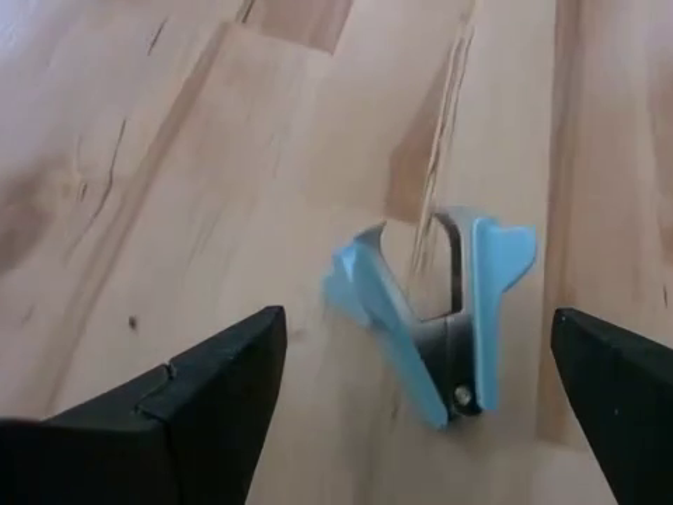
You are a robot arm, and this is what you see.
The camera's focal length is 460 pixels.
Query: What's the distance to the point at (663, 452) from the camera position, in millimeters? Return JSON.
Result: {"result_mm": 66}
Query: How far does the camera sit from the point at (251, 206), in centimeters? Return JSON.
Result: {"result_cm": 14.3}
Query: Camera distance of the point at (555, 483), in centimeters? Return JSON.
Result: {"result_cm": 11.6}
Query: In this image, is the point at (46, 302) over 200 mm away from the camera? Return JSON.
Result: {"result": false}
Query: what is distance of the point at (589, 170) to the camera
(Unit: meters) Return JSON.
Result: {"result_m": 0.164}
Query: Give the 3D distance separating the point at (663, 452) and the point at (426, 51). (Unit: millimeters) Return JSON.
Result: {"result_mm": 163}
